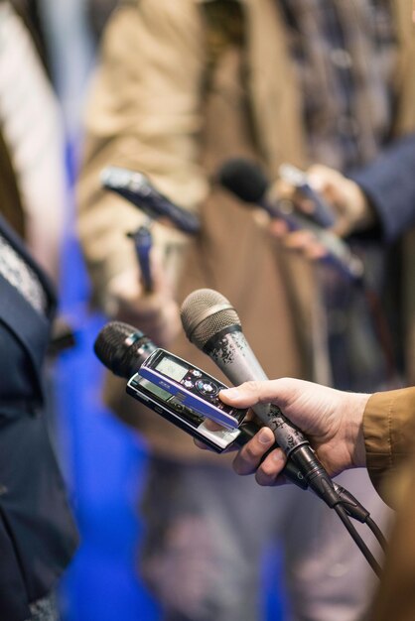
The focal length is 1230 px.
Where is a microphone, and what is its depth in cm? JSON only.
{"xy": [129, 361], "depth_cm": 87.8}
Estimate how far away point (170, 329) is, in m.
1.123
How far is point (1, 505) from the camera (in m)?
0.900
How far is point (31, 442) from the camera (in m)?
0.944
